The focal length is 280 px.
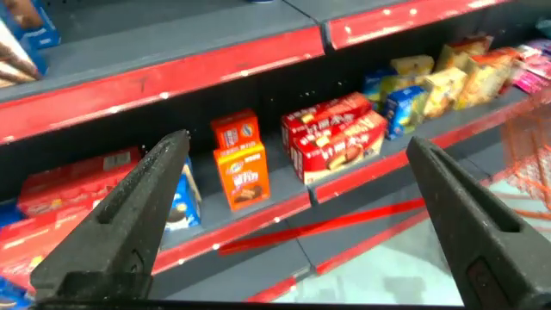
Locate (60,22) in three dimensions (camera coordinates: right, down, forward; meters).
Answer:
(-0.354, -0.228, 0.474)

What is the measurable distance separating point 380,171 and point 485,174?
0.68 meters

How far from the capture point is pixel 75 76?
1.122 feet

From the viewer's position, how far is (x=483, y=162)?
119.2 centimetres

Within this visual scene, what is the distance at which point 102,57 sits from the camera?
14.75 inches

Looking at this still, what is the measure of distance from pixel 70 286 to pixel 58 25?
563mm

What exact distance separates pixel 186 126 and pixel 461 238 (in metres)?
0.76

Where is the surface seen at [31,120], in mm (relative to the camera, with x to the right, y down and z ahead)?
(-280, -46, 330)

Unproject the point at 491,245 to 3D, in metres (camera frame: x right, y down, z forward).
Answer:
(0.059, 0.023, 0.076)

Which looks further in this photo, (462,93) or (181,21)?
(462,93)

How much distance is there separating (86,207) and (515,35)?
1.50 metres

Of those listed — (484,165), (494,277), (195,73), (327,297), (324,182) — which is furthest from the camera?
(484,165)

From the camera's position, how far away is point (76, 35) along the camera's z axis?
1.424 ft

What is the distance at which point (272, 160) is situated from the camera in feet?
2.55

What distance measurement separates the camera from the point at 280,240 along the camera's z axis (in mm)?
1031

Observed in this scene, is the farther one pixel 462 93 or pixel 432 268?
pixel 432 268

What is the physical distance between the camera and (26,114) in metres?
0.33

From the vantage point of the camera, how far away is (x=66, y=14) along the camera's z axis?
0.50 m

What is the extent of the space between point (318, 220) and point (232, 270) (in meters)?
0.36

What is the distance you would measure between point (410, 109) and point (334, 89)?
238mm

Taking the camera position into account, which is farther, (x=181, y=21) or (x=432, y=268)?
(x=432, y=268)

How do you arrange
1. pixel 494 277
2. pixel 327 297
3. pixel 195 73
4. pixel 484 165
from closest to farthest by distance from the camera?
1. pixel 494 277
2. pixel 195 73
3. pixel 327 297
4. pixel 484 165

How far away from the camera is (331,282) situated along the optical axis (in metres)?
1.00
